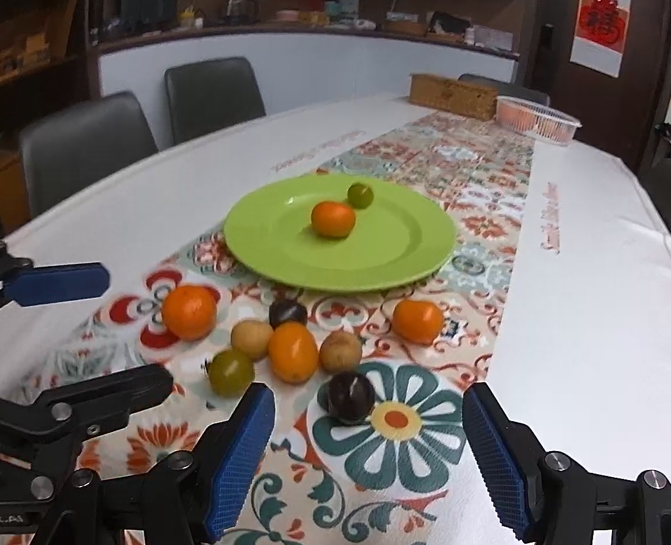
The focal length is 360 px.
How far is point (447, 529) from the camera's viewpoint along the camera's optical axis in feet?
0.465

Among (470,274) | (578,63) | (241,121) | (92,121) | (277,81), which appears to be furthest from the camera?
(578,63)

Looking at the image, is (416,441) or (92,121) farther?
(92,121)

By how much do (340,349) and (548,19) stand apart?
2.515 m

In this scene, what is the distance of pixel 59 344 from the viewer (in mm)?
229

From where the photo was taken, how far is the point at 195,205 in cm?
41.3

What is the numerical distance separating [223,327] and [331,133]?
0.527 meters

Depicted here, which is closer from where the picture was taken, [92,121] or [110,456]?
[110,456]

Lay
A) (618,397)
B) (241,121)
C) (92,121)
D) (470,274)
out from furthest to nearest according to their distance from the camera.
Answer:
(241,121)
(92,121)
(470,274)
(618,397)

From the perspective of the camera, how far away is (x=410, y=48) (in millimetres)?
1765

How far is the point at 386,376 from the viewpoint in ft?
0.732

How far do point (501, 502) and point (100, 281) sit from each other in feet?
0.626

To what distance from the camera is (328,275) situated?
281 mm

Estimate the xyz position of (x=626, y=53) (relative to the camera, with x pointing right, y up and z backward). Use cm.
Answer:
(174.9, 142.0, -140.0)

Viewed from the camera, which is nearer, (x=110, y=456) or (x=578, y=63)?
(x=110, y=456)

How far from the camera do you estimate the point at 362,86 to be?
6.615 ft

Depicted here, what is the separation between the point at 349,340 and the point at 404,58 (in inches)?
81.78

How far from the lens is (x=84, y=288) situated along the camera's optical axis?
153mm

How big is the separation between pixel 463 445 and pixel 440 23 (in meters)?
2.309

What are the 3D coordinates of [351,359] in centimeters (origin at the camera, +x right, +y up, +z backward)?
(0.9, -5.2, -21.2)

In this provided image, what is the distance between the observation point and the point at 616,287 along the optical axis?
0.310m

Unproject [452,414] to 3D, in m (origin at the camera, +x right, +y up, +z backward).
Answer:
(0.069, -0.085, -0.199)

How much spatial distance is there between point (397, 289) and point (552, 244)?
223 millimetres
